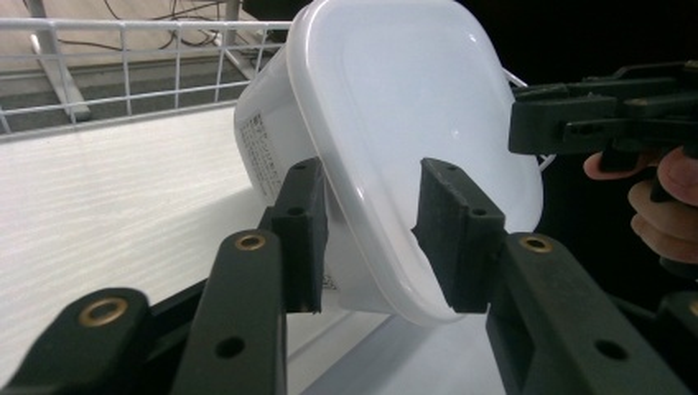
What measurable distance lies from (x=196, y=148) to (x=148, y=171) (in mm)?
69

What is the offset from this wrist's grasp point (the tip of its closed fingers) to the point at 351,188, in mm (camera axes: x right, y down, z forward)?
(-9, -5, 14)

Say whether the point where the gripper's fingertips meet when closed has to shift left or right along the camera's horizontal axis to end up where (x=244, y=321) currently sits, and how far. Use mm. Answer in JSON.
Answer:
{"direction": "left", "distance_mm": 26}

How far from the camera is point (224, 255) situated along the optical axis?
0.233 ft

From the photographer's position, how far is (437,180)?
100 mm

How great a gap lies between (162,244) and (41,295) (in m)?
0.100

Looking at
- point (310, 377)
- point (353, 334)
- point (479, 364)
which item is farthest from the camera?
point (479, 364)

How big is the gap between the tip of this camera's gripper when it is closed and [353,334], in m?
0.276

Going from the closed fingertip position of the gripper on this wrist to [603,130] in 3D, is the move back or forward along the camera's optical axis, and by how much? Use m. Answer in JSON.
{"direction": "forward", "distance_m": 0.047}

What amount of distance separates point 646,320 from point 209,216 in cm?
40.2

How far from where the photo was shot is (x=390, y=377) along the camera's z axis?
13.92 inches

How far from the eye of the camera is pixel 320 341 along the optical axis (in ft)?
1.106

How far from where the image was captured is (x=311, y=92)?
0.411 feet

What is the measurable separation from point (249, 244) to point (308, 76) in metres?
0.072

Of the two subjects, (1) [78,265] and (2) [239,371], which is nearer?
(2) [239,371]

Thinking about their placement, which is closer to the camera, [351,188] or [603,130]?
[351,188]

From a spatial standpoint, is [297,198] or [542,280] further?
[297,198]

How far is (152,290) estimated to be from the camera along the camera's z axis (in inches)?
12.82

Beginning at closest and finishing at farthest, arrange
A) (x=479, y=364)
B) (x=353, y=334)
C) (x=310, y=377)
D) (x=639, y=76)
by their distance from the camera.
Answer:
1. (x=639, y=76)
2. (x=310, y=377)
3. (x=353, y=334)
4. (x=479, y=364)

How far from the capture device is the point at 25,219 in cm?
32.9

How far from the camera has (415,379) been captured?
36.2 cm

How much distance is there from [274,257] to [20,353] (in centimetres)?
31.7

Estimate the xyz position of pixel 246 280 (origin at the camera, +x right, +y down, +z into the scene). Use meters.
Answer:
(-0.018, 0.015, 0.063)

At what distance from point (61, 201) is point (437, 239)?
40.3 cm

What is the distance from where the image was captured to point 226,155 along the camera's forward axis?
1.553 ft

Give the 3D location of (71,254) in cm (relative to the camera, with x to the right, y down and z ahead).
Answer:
(-25.5, 5.2, 32.5)

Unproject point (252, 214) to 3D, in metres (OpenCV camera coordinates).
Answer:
(-0.115, 0.020, 0.425)
